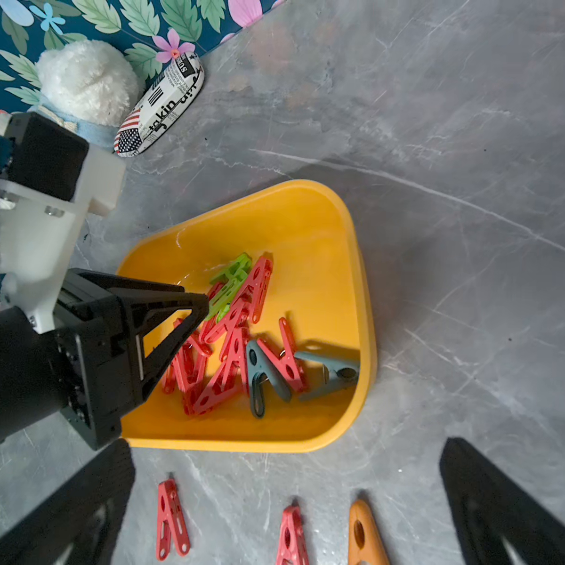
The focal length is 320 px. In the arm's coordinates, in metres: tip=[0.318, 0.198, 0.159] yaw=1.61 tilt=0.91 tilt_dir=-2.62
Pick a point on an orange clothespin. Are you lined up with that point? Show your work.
Orange clothespin: at (364, 546)
Spot straight below the gripper: (392, 417)
Gap right in the image ≈ -0.023 m
Gap up in the image ≈ -0.071 m
Image right, in the arm's axes = (cos(yaw), sin(yaw)) = (cos(1.61), sin(1.61)) = (-0.039, 0.999)
Image up, in the arm's axes = (-sin(yaw), cos(yaw)) = (-0.999, -0.039)
Move = gap right * image right + gap up * image up = -0.023 * (-0.039, 0.999) + (-0.071) * (-0.999, -0.039) = (0.072, -0.020) m
Goal = tip + move = (0.318, 0.198) + (0.072, -0.020) = (0.390, 0.178) m
Length of the move = sqrt(0.072^2 + (-0.020)^2) = 0.075 m
Lined up (within 0.02 m)? 0.075 >= 0.02, so no
